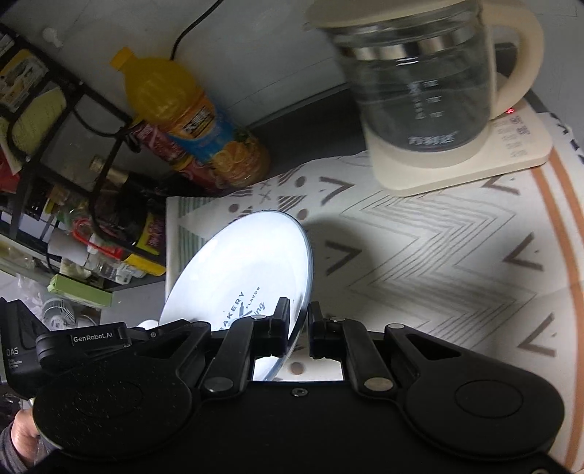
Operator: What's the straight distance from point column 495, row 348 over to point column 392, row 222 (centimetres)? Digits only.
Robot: 16.0
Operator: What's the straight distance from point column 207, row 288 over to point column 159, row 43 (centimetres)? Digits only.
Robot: 31.3
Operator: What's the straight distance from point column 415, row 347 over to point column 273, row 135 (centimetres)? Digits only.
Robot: 37.8
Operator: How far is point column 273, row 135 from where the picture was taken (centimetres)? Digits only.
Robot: 38.8
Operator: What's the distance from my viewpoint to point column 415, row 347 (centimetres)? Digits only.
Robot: 7.1
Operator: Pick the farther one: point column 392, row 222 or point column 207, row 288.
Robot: point column 392, row 222
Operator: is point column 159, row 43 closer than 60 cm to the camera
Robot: Yes.
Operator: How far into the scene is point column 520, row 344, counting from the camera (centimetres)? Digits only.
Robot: 15.9
